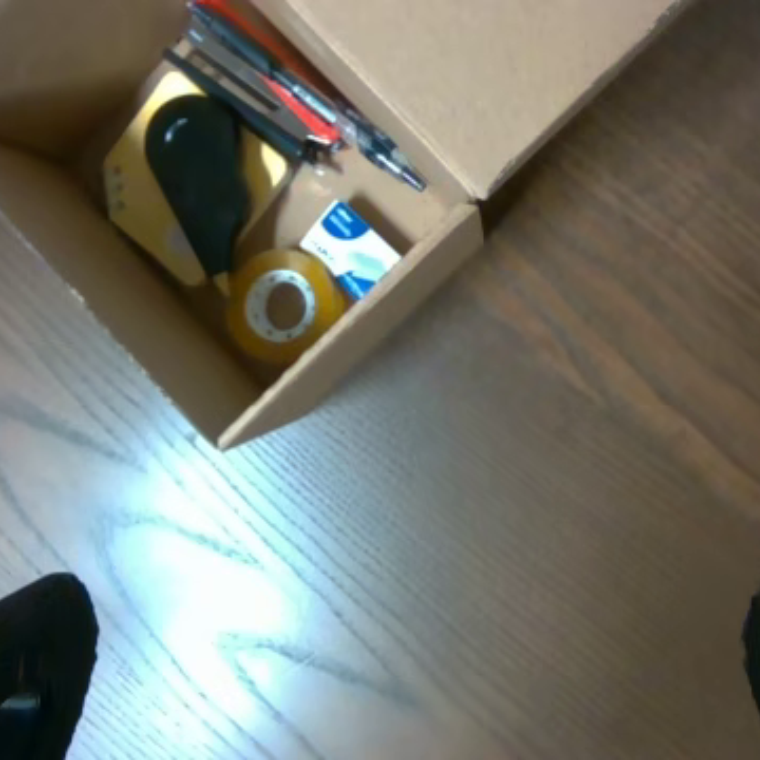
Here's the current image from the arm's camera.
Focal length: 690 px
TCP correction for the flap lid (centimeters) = right: 2, up: 7
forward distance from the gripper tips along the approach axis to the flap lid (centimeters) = 18
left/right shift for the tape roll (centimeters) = left: 6
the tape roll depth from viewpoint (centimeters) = 33
